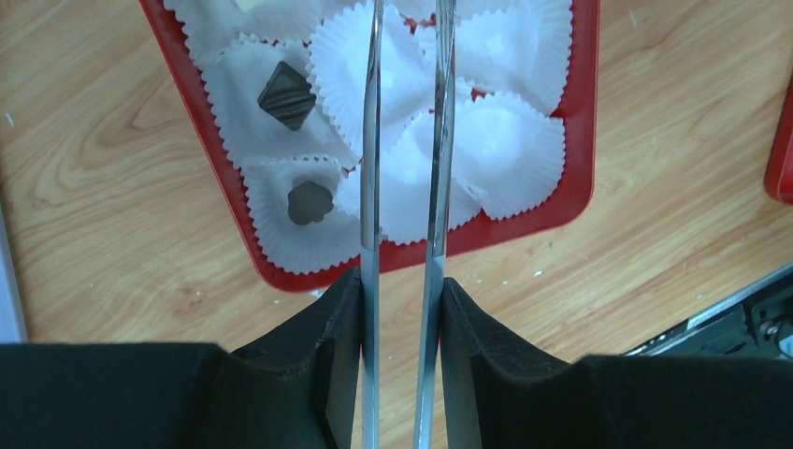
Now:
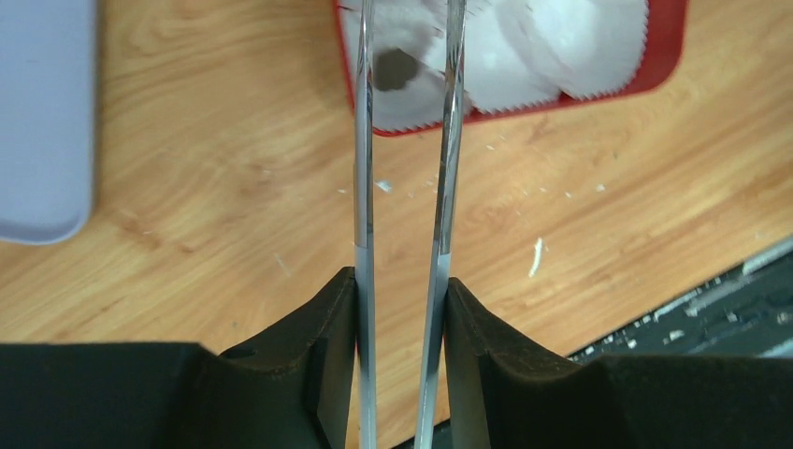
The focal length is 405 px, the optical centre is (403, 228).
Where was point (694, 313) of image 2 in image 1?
hidden
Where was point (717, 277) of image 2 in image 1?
[661, 334]
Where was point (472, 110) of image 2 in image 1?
[388, 243]
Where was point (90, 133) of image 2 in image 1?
[8, 285]
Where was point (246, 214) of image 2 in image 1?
[184, 329]
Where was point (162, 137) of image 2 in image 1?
[86, 274]
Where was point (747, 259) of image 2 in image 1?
[691, 317]
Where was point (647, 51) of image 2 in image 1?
[567, 170]
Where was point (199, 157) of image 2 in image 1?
[128, 287]
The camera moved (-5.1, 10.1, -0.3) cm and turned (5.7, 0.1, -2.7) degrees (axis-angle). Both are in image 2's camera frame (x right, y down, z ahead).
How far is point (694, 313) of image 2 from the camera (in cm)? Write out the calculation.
Same point in image 1: hidden, so can't triangulate
Estimated depth ≈ 37.1 cm
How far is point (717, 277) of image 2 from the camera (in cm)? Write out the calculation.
Same point in image 1: (661, 334)
Lens distortion: small
With the camera's turn undone = (661, 334) rotated by (-5.7, -0.1, 2.7) degrees = (662, 391)
Parallax in y = 391 − 277 = 114 px
Pixels from centre = 391 − 228 = 163 px
Depth = (focal length × move down − pixels from centre × move ahead) ÷ parallax = (405 × 10.1 − 163 × (-0.3)) ÷ 114 = (4090.5 − (-48.9)) ÷ 114 = 4139.4 ÷ 114 = 36.3 cm
